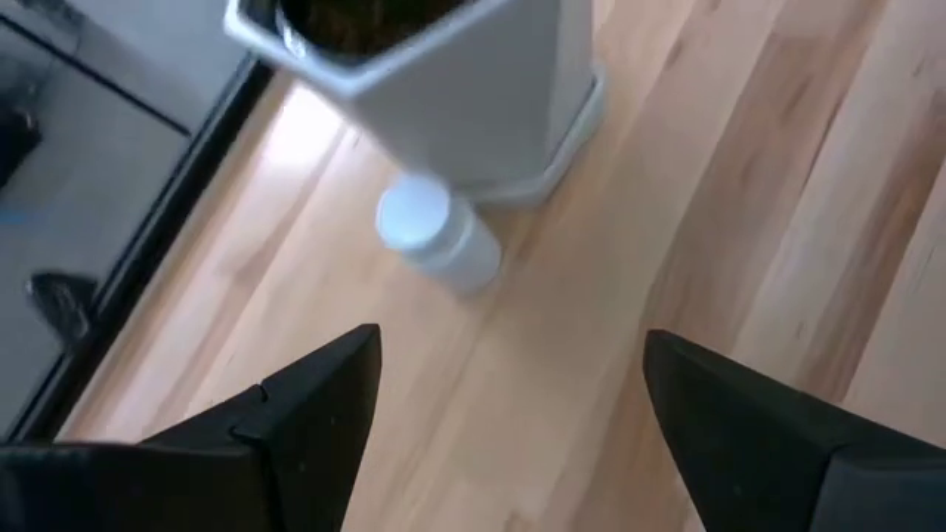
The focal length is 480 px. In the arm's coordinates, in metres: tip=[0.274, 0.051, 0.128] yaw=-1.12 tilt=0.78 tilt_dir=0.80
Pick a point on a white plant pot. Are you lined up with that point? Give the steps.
White plant pot: at (478, 101)
Where the gripper would land if lowered vertically: (588, 409)
Error right in the picture: about -0.019 m
Error up in the picture: about 0.100 m
Picture right, in the arm's axes = (cos(yaw), sin(yaw)) = (cos(-1.12), sin(-1.12)) = (0.436, -0.900)
Picture up, in the arm's axes = (-sin(yaw), cos(yaw)) = (0.900, 0.436)
Move = error right * picture right + error up * picture up = -0.019 * (0.436, -0.900) + 0.100 * (0.900, 0.436) = (0.082, 0.061) m
New position = tip + move = (0.274, 0.051) + (0.082, 0.061) = (0.356, 0.112) m
Distance to move = sqrt(0.082^2 + 0.061^2) = 0.102 m
Lined up (within 0.02 m)? 0.102 >= 0.02, so no
